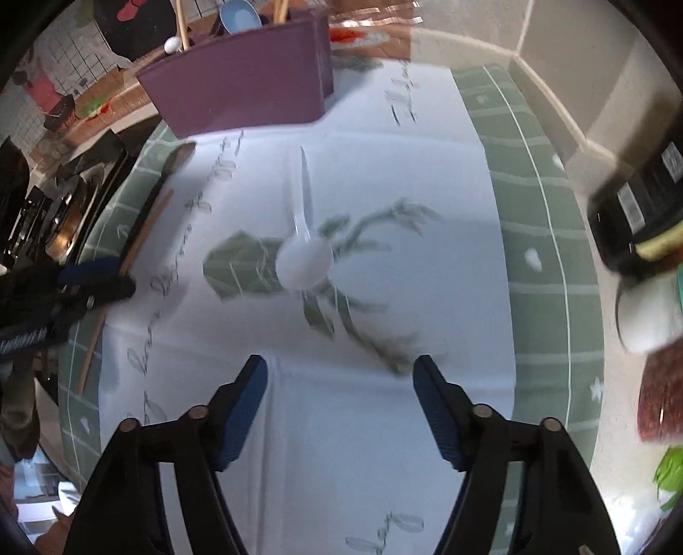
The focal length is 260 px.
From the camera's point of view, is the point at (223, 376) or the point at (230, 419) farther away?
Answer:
The point at (223, 376).
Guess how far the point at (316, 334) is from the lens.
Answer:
5.7 inches.
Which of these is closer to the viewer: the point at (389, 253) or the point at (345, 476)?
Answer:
The point at (345, 476).
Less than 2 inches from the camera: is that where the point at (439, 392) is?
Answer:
No.
